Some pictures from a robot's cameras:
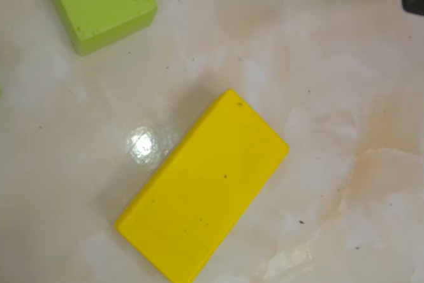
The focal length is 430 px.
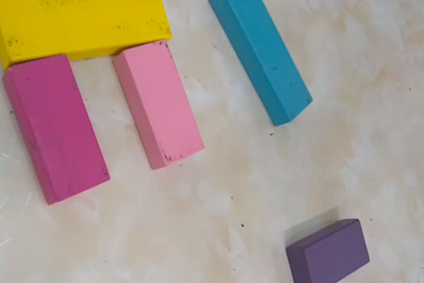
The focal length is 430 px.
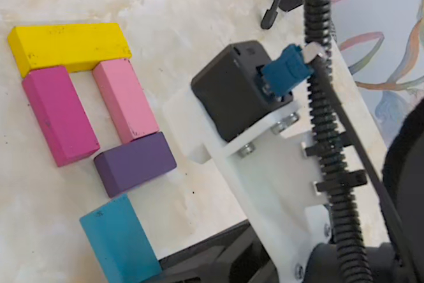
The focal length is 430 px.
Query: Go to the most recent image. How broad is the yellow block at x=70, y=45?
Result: Around 33 millimeters, I'd say.
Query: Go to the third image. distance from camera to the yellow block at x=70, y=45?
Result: Its depth is about 303 millimeters.
